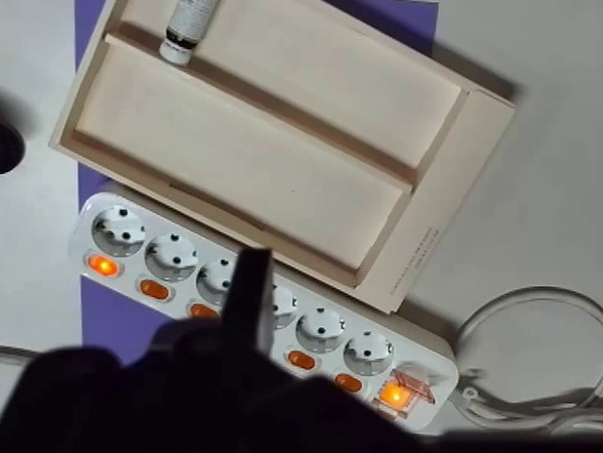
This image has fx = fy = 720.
how long is the wooden tray actually, not in the image
A. 11.2 inches
B. 19.2 inches
=> A.
Compute the depth of the white power strip in camera coordinates.
A. 4.6 inches
B. 10.1 inches
C. 2.1 inches
D. 21.9 inches
=> D.
distance camera the wooden tray
A. 43.6 inches
B. 20.8 inches
C. 9.9 inches
=> B.
Does the wooden tray have a width larger than 10 inches?
A. No
B. Yes
=> A.
Can you tell how far the purple sheet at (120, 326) is from the camera?
A. 23.2 inches
B. 34.3 inches
=> A.
